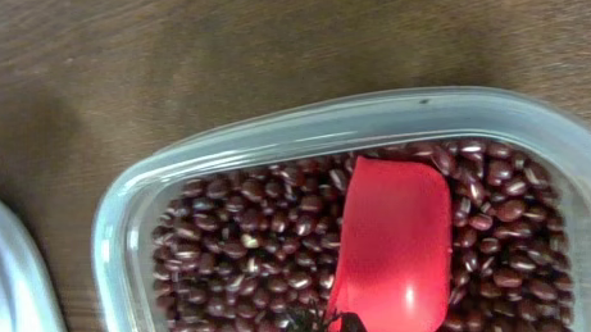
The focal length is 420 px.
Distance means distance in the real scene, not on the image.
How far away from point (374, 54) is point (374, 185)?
0.076m

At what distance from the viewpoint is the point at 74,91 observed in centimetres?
24.9

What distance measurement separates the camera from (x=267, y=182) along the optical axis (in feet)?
0.450

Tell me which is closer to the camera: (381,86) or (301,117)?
(301,117)

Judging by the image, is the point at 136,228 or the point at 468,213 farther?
the point at 136,228

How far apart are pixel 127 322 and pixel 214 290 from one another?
3.5 cm

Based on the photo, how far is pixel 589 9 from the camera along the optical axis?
13.3cm

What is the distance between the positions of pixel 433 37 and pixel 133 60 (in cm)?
15.3

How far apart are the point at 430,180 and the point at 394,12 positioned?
81mm

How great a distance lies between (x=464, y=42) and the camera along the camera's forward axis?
15.3 cm

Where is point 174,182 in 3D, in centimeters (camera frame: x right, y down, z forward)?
(-3.8, 0.5, 13.8)

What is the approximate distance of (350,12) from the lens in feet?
0.561

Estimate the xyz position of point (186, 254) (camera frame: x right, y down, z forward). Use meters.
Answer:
(-0.036, 0.030, 0.143)

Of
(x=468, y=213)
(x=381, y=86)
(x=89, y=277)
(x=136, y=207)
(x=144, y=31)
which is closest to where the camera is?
(x=468, y=213)

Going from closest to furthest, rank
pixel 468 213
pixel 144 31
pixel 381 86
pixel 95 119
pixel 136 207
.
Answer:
1. pixel 468 213
2. pixel 136 207
3. pixel 381 86
4. pixel 144 31
5. pixel 95 119

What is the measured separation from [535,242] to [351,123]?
6.9cm

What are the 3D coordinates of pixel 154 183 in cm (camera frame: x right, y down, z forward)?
(-4.4, 0.6, 13.7)

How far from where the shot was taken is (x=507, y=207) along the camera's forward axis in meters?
0.117

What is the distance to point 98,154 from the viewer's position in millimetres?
248

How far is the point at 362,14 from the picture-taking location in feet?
0.554

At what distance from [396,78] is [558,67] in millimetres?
58

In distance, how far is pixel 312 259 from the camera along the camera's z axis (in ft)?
0.441

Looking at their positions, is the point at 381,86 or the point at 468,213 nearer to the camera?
the point at 468,213
